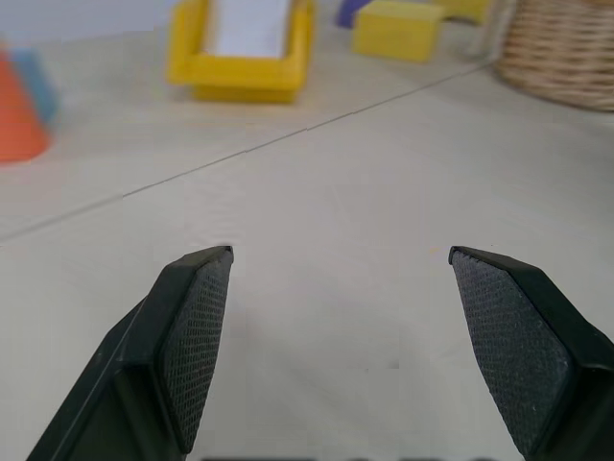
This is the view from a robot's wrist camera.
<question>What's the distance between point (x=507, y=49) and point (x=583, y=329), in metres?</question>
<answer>Straight line: 0.46 metres.</answer>
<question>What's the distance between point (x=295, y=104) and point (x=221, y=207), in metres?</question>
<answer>Straight line: 0.17 metres.</answer>
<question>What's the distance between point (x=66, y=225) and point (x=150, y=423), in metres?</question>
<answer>Straight line: 0.20 metres.</answer>
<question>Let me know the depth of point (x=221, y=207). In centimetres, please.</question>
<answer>Looks like 24 centimetres.</answer>
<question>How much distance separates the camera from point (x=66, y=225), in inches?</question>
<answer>Maybe 9 inches.</answer>
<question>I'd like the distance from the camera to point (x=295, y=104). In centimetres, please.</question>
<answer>The depth is 36 centimetres.</answer>
